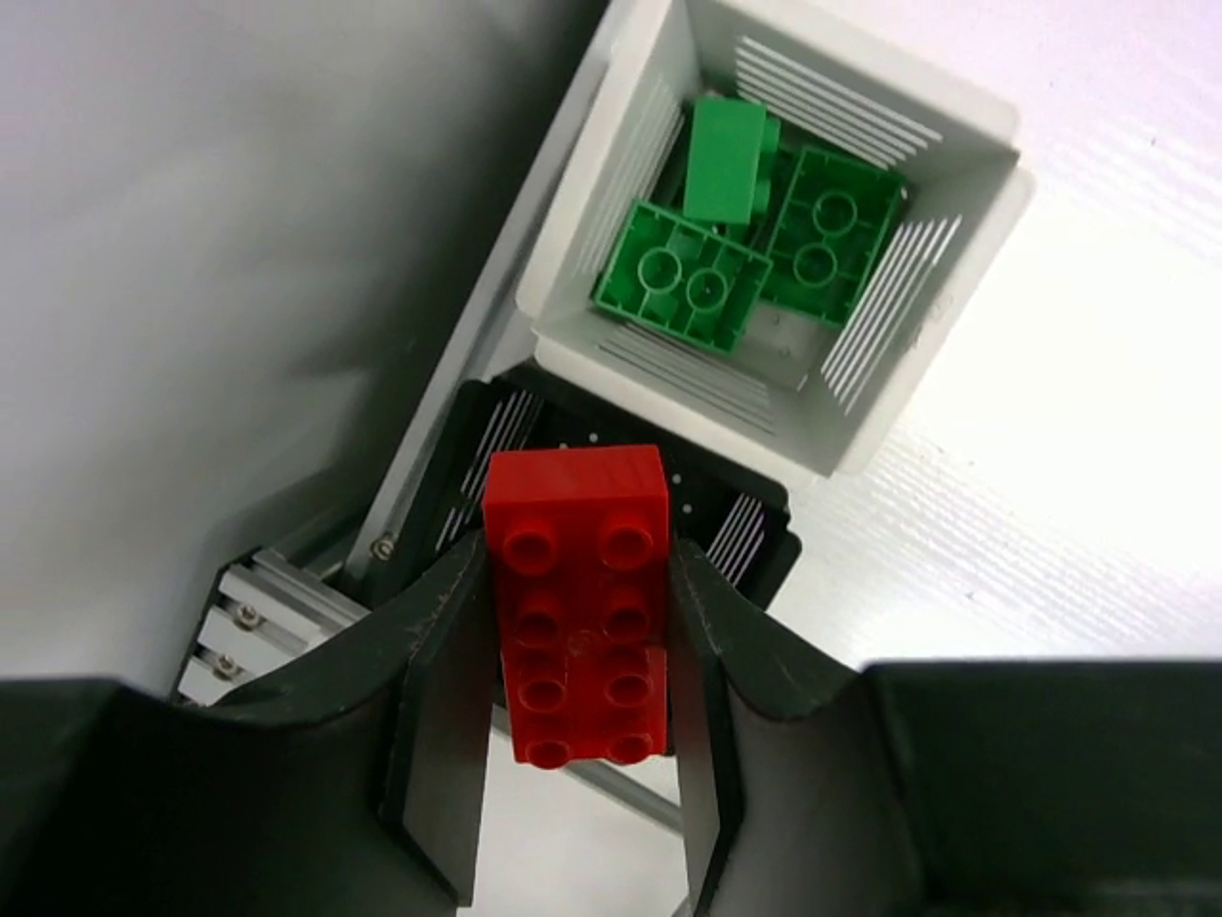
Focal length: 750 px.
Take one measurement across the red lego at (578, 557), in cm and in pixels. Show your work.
Actual size ≈ 6.3 cm
Endpoints: (573, 448), (588, 758)
Size in pixels = √((588 − 573)² + (758 − 448)²) = 310 px
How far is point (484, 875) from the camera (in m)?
0.333
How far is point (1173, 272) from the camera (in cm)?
23.3
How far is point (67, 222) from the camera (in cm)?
18.3
